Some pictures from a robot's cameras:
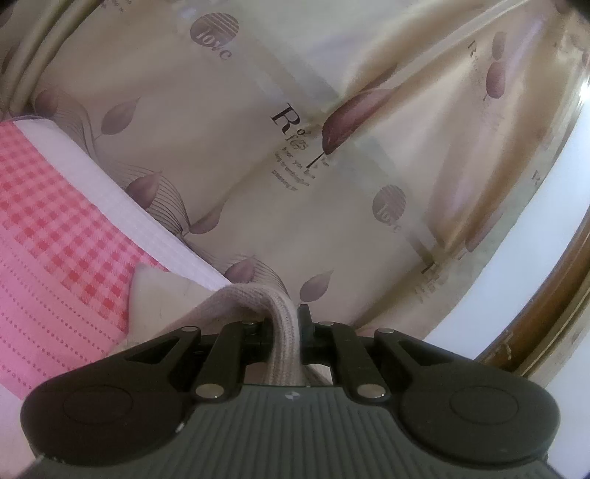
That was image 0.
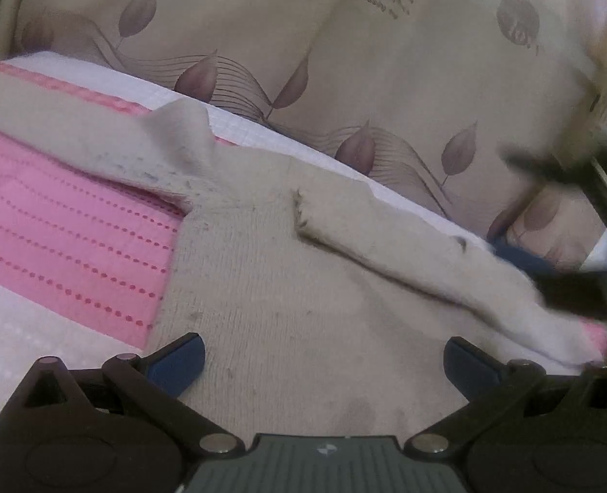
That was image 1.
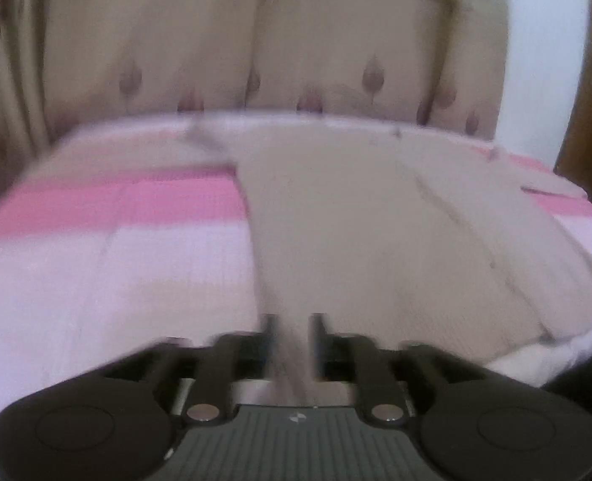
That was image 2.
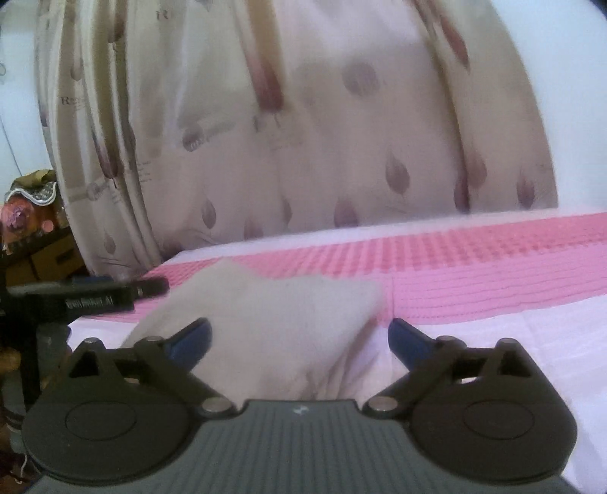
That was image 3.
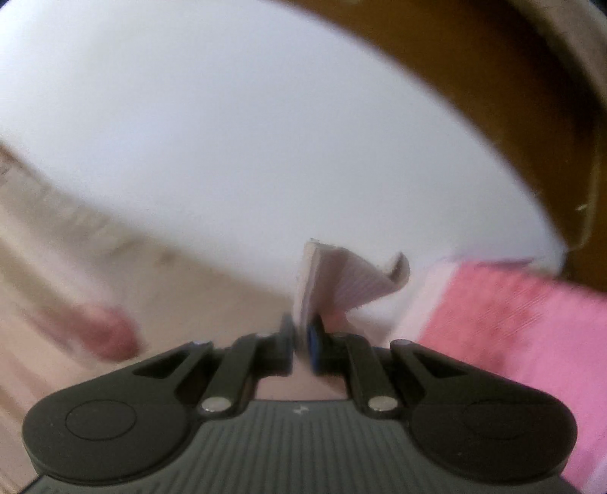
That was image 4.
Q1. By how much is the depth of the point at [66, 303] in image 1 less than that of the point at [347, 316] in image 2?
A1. 6.9 centimetres

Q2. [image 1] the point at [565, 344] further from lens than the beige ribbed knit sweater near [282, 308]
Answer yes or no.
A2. yes

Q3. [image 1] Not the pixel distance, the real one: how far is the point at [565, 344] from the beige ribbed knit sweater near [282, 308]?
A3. 34.4 centimetres

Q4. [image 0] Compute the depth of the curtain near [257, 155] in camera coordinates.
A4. 45.0 centimetres

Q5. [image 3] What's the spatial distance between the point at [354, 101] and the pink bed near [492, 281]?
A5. 46.0 centimetres

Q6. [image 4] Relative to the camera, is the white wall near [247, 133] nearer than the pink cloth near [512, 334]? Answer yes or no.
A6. no

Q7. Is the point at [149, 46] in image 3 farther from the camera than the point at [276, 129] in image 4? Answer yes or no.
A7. yes

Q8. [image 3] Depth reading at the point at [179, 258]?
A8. 77.3 centimetres

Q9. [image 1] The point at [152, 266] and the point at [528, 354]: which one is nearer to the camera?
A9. the point at [152, 266]

